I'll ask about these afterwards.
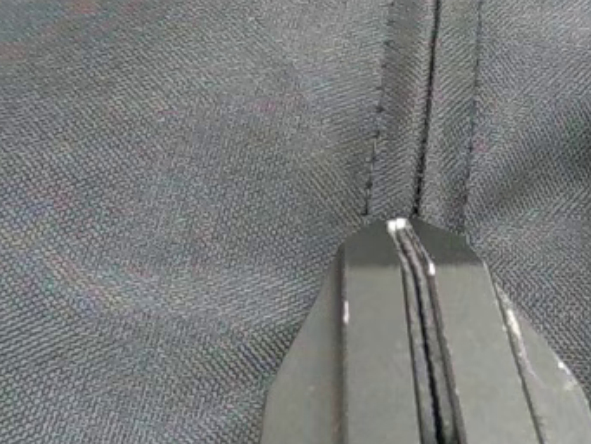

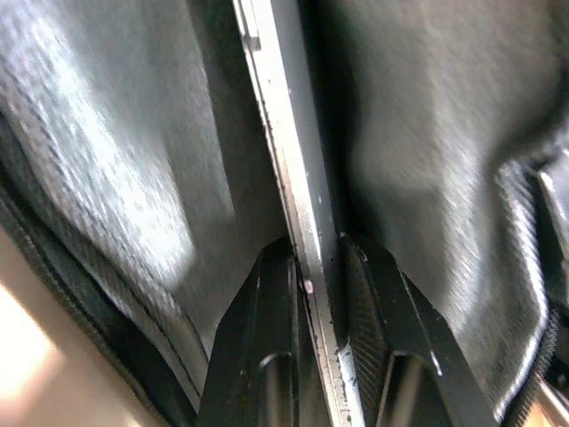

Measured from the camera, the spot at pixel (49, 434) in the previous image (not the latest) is 91 mm away.
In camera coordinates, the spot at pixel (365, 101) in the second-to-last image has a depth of 113 mm.
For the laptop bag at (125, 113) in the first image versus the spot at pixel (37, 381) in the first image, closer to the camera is the spot at pixel (37, 381) in the first image.
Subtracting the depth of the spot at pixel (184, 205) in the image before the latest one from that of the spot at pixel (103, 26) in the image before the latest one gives 25 mm.
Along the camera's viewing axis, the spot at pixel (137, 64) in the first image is 125 mm out.
